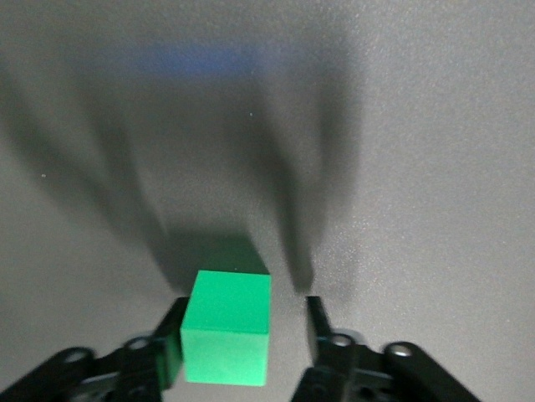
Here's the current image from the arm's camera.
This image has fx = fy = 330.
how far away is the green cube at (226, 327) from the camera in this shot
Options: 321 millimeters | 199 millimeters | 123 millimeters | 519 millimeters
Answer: 123 millimeters
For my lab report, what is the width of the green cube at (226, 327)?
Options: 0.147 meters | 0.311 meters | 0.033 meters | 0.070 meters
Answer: 0.033 meters
